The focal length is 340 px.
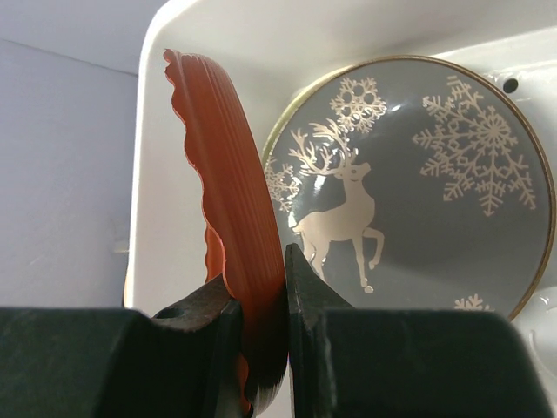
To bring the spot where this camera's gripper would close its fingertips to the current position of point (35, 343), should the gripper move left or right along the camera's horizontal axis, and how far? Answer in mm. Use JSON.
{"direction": "left", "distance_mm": 19}

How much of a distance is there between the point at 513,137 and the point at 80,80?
0.699m

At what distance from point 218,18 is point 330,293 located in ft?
0.728

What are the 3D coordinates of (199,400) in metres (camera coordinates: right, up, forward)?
(-0.015, -0.034, 0.060)

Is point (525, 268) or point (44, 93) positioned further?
point (44, 93)

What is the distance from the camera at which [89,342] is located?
32 mm

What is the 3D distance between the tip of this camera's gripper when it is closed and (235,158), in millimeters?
58

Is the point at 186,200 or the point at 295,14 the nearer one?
the point at 295,14

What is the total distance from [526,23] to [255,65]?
198mm

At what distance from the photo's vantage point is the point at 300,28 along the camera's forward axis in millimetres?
240

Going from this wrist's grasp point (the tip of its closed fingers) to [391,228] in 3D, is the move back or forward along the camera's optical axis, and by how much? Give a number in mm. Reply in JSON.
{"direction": "forward", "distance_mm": 98}

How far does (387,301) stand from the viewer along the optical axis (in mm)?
247

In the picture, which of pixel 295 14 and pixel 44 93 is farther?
pixel 44 93

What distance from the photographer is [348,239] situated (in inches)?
10.60

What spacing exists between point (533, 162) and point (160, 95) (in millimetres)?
265

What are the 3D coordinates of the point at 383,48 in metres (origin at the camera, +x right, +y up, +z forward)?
(0.073, 0.118, 0.253)

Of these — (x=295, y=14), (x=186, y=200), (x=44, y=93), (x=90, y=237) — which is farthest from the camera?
(x=90, y=237)

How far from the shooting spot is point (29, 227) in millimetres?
613

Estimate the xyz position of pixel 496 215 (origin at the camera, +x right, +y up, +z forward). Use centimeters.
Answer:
(12.4, -0.5, 19.9)

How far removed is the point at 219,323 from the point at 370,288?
0.684 ft

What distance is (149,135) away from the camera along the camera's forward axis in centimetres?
28.1

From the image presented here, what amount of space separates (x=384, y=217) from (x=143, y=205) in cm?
19.3

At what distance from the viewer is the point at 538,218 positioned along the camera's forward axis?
0.182m

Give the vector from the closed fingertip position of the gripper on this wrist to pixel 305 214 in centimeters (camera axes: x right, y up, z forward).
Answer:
(2.2, 1.2, 14.4)

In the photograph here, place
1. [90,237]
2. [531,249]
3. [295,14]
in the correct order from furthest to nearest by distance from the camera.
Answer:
[90,237]
[295,14]
[531,249]

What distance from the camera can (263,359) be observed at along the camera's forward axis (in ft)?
0.319

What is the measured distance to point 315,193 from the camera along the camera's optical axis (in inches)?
11.35
